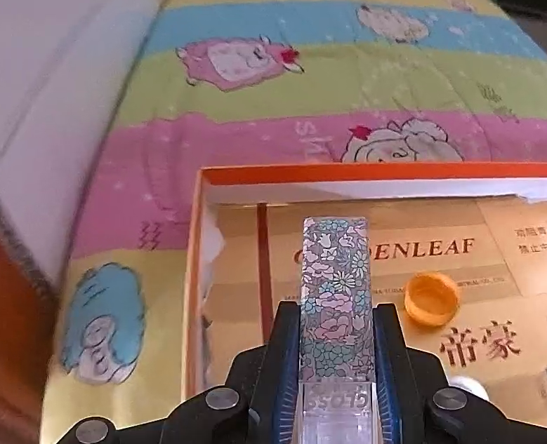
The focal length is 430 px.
The z-distance from the camera to the surface at <203, 299> is 228 mm.
Comparing the surface at <12, 65> and the surface at <119, 81>, the smaller distance from the camera belongs to the surface at <12, 65>.
Comparing the surface at <205, 137> and the surface at <536, 13>, the more distant object is the surface at <536, 13>.
The surface at <440, 156> sits 311 mm from the camera.
The z-distance from the camera to the surface at <222, 120> is 339 mm.
